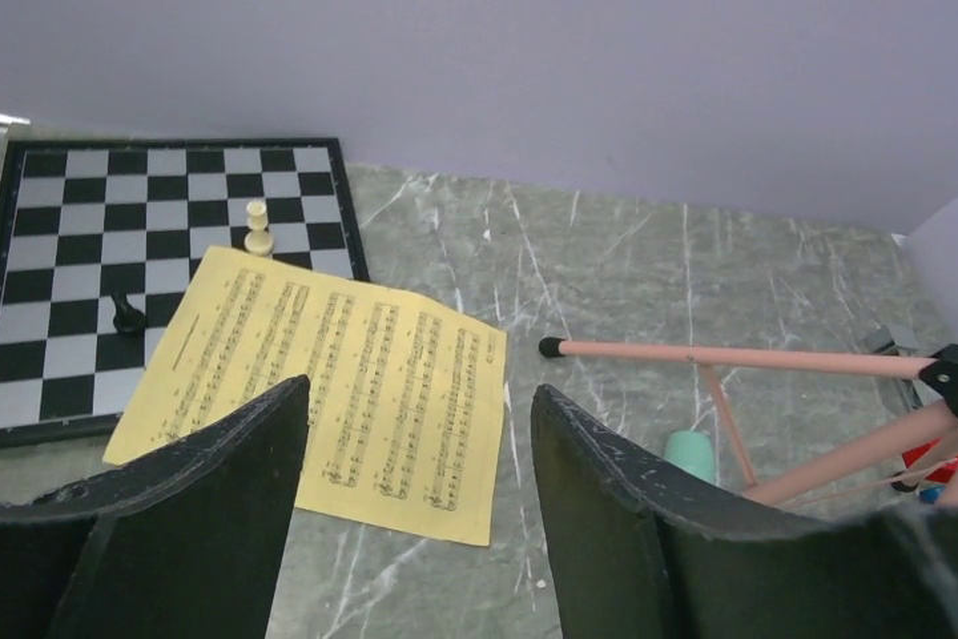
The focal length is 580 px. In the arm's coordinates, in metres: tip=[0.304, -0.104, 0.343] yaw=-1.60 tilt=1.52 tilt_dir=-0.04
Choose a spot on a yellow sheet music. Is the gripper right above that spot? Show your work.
Yellow sheet music: pixel (399, 358)
Spot straight below the gripper: (328, 609)
Error right in the image ≈ 0.035 m
Error up in the image ≈ 0.199 m
Image right, in the arm's axes = (cos(yaw), sin(yaw)) = (cos(-1.60), sin(-1.60)) = (-0.029, -1.000)
Image up, in the arm's axes = (-sin(yaw), cos(yaw)) = (1.000, -0.029)
Move = error right · image right + error up · image up = 0.035 · (-0.029, -1.000) + 0.199 · (1.000, -0.029) = (0.198, -0.041) m
Goal = tip + move = (0.304, -0.104) + (0.198, -0.041) = (0.502, -0.145) m
Distance to move = √(0.198² + (-0.041)²) = 0.202 m
Lined up (within 0.02 m)? 0.202 ≥ 0.02, so no
